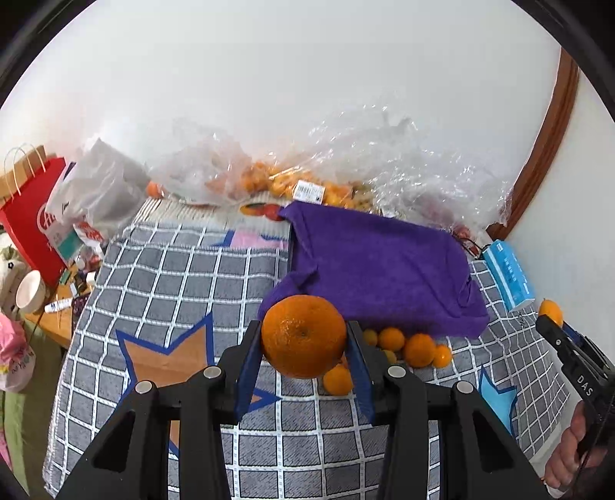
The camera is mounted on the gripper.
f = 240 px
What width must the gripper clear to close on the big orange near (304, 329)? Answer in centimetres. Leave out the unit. 3.8
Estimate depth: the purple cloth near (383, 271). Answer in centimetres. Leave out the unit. 35.5
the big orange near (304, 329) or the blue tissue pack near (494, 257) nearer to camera big orange
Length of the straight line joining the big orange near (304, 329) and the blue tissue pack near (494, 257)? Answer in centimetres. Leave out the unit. 52.0
